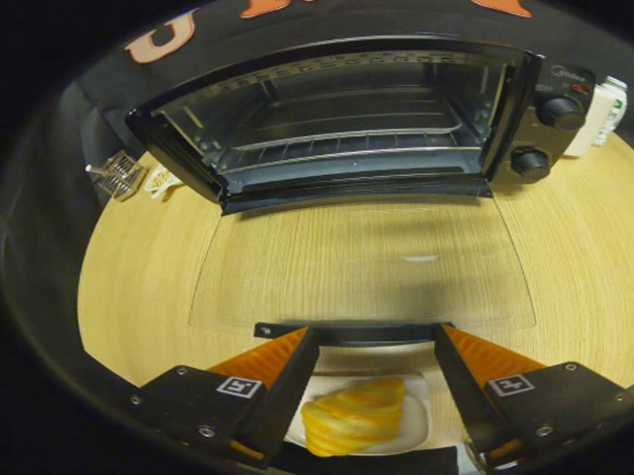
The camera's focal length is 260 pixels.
how far the white plate at pixel (415, 421) from point (215, 249)
In inches, please. Number only.
Answer: 11.5
how far point (180, 381) from point (222, 269)
In inches, please. Number only.
Answer: 8.5
how far point (548, 84) from point (551, 293)
In inches, please. Number only.
Answer: 8.2
how far point (449, 235) from point (561, 383)
In inches, please. Number only.
Answer: 7.7
Point (551, 293) or point (222, 269), which one's closer?
Answer: point (551, 293)
What depth would a depth sensor at the camera report for the white plate at pixel (415, 421), in inches? Number only.
Answer: 5.8
